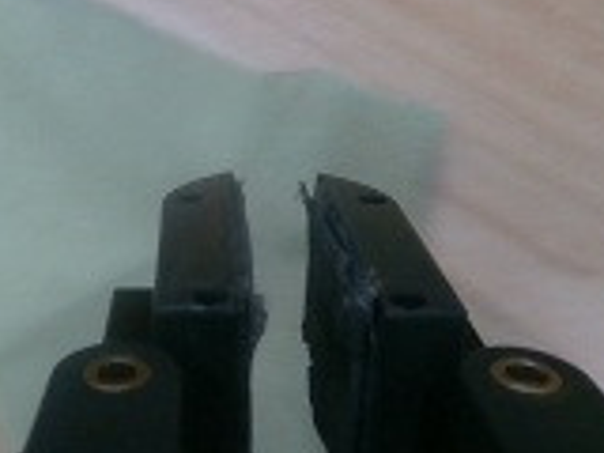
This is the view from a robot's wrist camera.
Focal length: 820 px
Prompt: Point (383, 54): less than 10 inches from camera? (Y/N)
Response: Y.

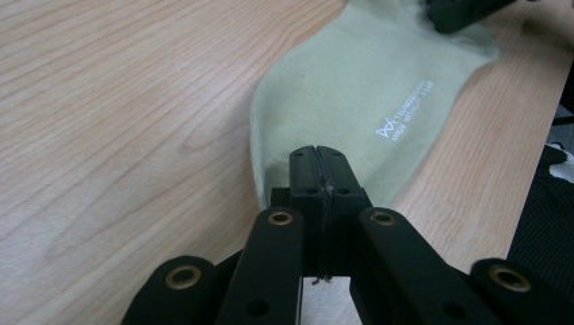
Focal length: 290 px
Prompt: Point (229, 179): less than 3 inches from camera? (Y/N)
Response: N.

